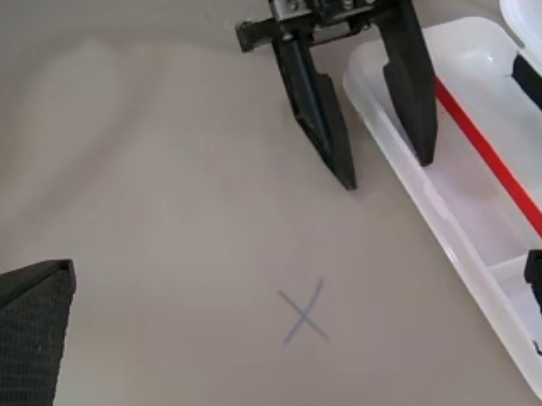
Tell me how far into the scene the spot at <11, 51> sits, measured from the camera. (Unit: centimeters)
Looks like 36.8 centimeters.
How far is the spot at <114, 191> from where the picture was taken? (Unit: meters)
It's 0.310 meters away.
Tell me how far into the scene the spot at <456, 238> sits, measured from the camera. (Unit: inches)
It's about 11.2 inches away.
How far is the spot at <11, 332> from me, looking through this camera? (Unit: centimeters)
About 7.6 centimeters.
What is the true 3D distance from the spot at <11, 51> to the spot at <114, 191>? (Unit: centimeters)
Close to 12.2 centimeters.
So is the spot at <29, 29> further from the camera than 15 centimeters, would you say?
Yes.
